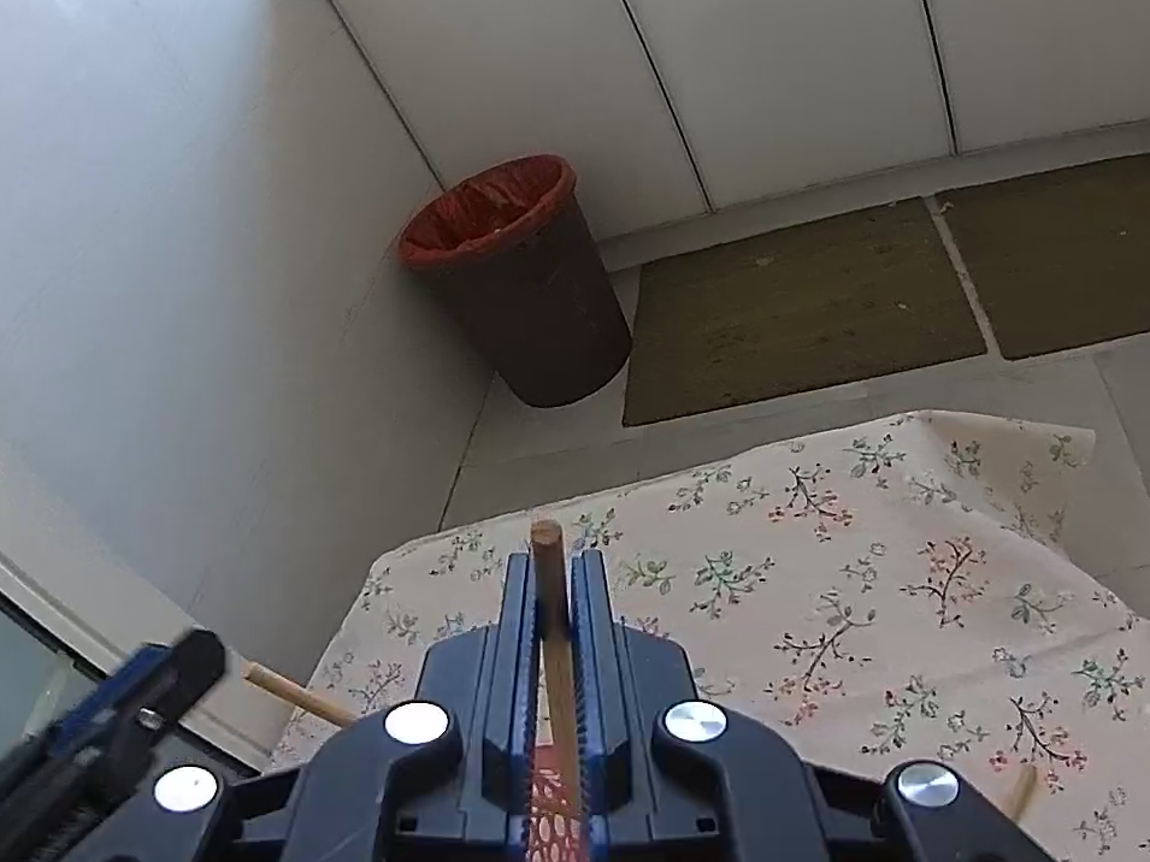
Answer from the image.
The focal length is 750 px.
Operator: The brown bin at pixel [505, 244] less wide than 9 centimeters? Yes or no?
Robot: no
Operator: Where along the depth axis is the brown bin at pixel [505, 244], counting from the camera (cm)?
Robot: ~89.4 centimeters
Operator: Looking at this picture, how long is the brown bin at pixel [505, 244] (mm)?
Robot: ~362 millimeters
